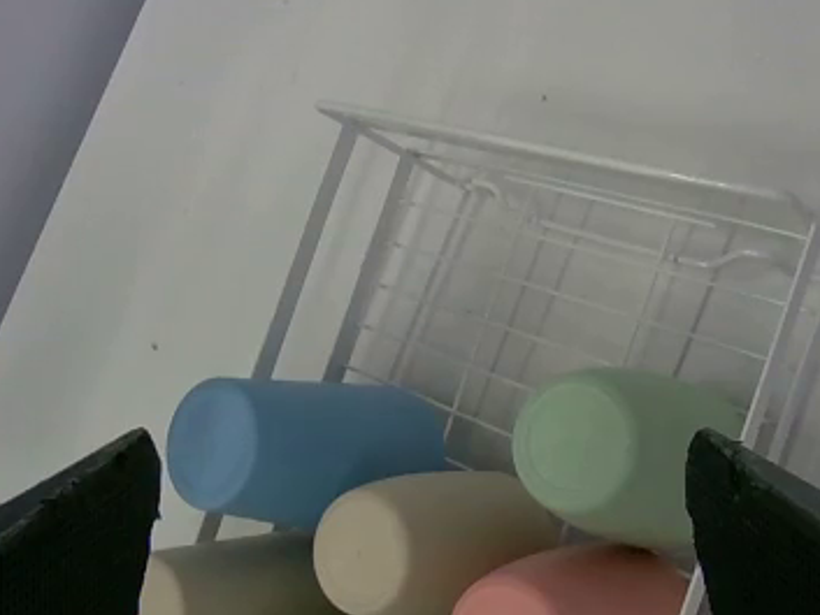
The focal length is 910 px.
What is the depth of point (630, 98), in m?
0.531
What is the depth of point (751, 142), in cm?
48.2
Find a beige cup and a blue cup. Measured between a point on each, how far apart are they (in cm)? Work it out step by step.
Beige cup: at (412, 541), depth ≈ 37.0 cm
Blue cup: at (265, 451), depth ≈ 40.1 cm
Gap across the image ≈ 7.3 cm
Depth gap = 40.1 - 37.0 = 3.1 cm
Total distance = √(gap across the image² + depth gap²) = √(7.3² + 3.1²) = 7.9 cm
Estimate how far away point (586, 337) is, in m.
0.504
